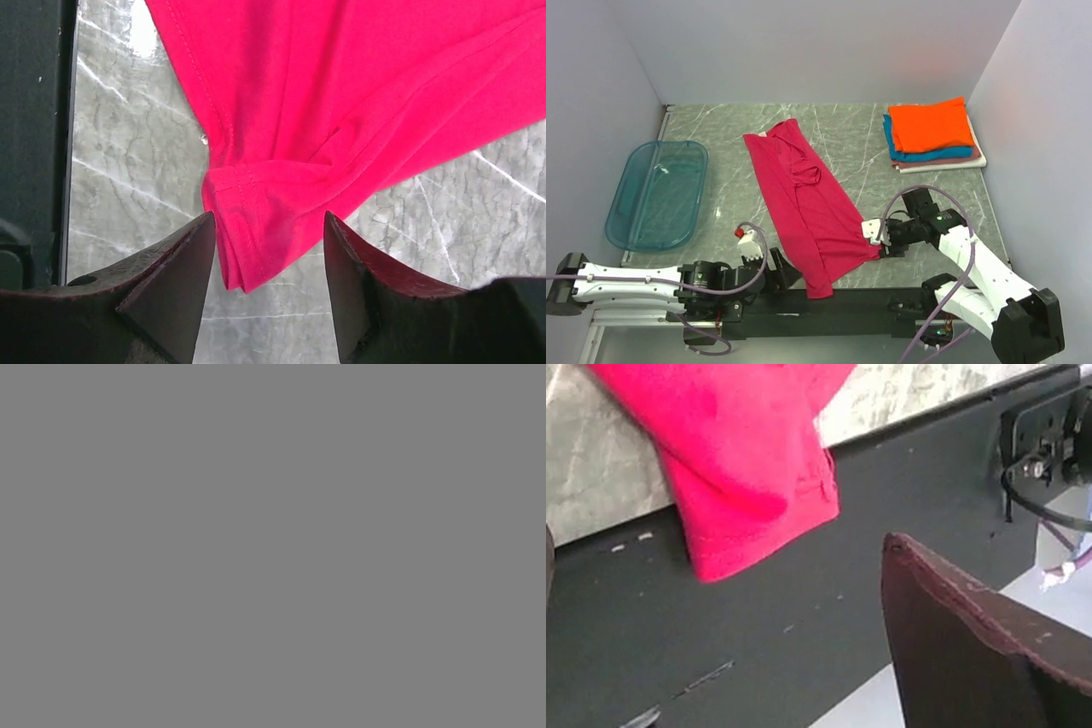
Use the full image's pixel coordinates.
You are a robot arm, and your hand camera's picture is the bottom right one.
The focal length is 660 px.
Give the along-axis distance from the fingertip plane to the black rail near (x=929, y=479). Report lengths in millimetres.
131 mm more.
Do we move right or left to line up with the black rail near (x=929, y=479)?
Right!
